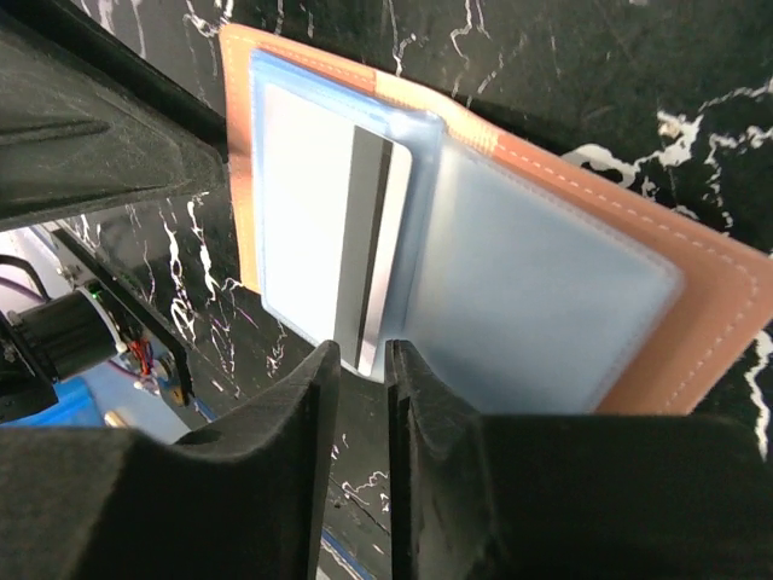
distance from fingertips to the card holder near x=722, y=305? Round it.
Answer:
Around 9 centimetres
